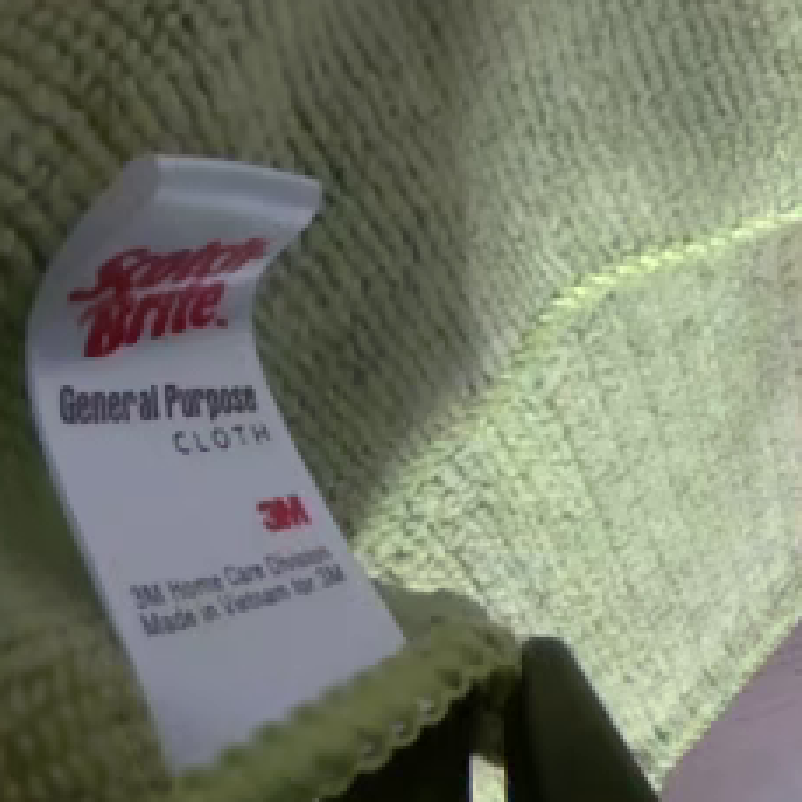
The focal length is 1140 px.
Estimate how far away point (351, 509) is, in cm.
11.9
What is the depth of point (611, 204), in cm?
12.1
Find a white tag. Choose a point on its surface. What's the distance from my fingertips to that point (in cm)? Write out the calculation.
Where the fingertips would meet: at (455, 691), depth: about 9.5 cm
White tag: at (253, 621), depth: about 8.2 cm
Forward = object depth - fingertip depth = 8.2 - 9.5 = -1.3 cm
Right of the fingertips: about -1.4 cm
Down from the fingertips: about -1.0 cm
Distance = sqrt(forward^2 + right^2 + down^2) = sqrt((-1.3)^2 + (-1.4)^2 + (-1.0)^2) = 2.2 cm
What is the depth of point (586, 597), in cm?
17.6
